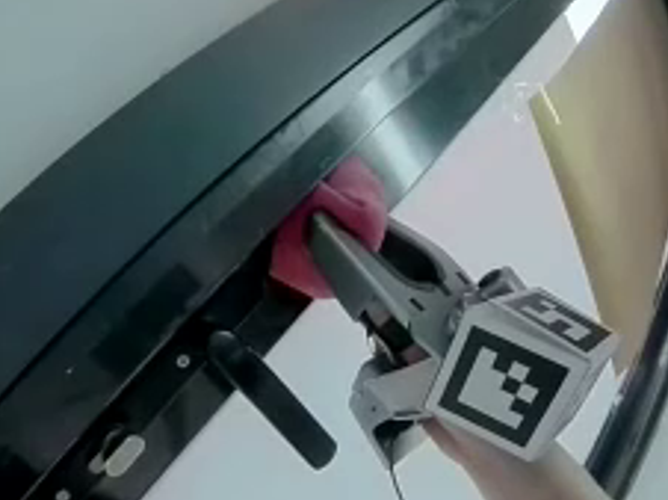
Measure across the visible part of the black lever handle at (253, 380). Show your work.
Actual size ≈ 11.5 cm
Endpoints: (208, 339), (335, 455)
Apparent size = √((335 − 208)² + (455 − 339)²) = 172 px
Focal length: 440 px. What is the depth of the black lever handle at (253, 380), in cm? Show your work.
Depth = focal length × actual size ÷ apparent size = 440 × 11.5 ÷ 172 = 29.4 cm
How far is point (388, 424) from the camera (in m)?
0.296
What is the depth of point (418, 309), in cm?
28.0
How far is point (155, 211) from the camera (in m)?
0.234
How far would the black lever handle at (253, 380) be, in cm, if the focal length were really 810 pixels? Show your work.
Depth = focal length × actual size ÷ apparent size = 810 × 11.5 ÷ 172 = 54.2 cm
